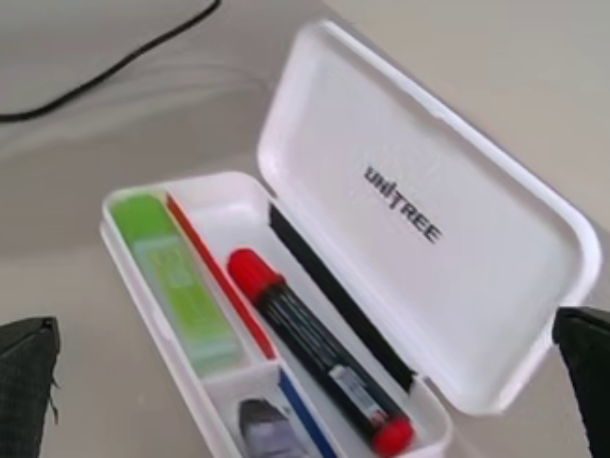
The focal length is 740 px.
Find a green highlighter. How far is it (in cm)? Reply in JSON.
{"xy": [154, 238], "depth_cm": 35.9}
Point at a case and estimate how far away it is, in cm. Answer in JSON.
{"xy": [453, 251], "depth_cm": 30.0}
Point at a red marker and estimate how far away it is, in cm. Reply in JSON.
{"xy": [348, 386], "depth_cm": 30.1}
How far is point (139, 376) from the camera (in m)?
0.319
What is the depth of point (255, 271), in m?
0.345
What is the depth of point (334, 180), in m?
0.364
